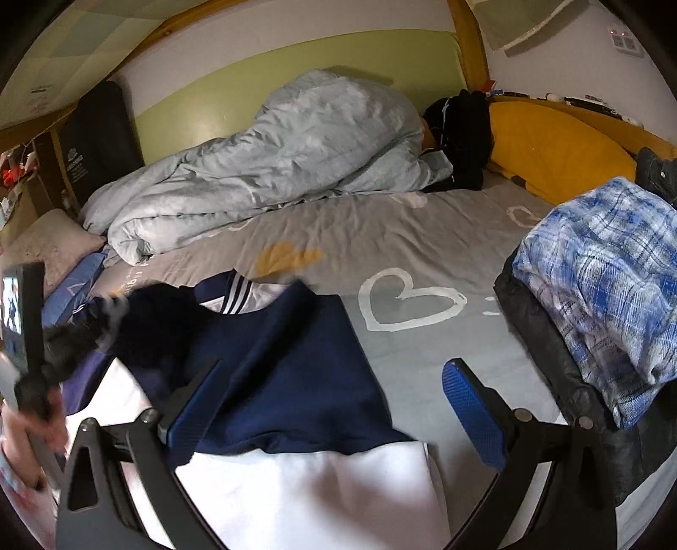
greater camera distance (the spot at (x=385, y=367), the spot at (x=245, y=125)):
The spot at (x=245, y=125)
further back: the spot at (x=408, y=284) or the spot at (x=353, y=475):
The spot at (x=408, y=284)
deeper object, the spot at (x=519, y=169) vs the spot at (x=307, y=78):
The spot at (x=307, y=78)
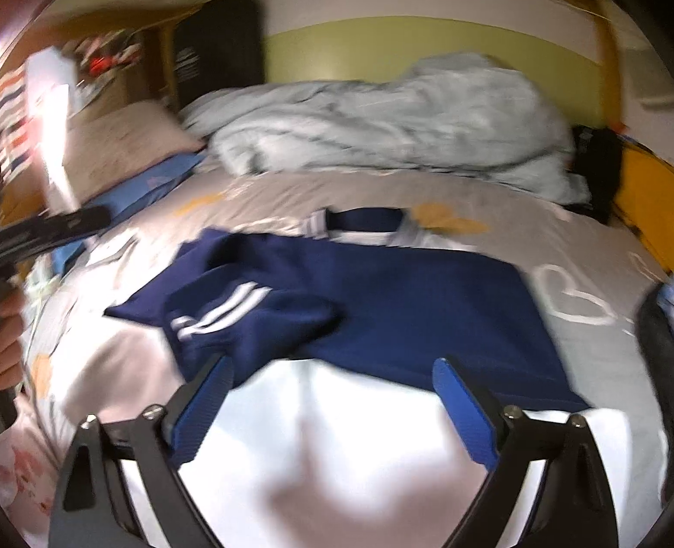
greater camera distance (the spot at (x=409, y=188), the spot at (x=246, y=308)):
The spot at (x=409, y=188)
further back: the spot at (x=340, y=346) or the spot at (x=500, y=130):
The spot at (x=500, y=130)
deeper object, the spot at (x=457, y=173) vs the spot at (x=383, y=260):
The spot at (x=457, y=173)
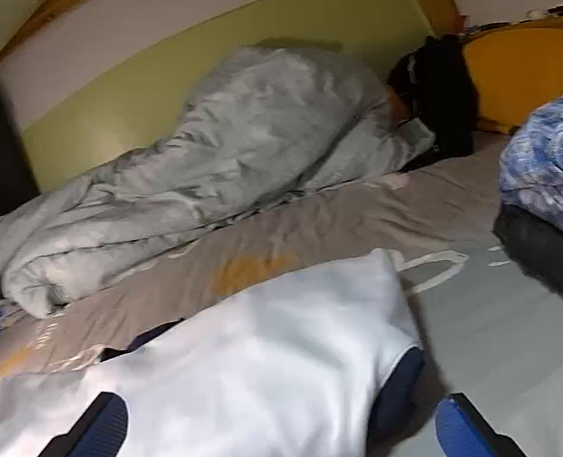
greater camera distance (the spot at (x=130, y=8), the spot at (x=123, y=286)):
The spot at (x=130, y=8)
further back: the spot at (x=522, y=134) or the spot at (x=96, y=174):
The spot at (x=96, y=174)
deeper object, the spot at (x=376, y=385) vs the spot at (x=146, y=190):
The spot at (x=146, y=190)
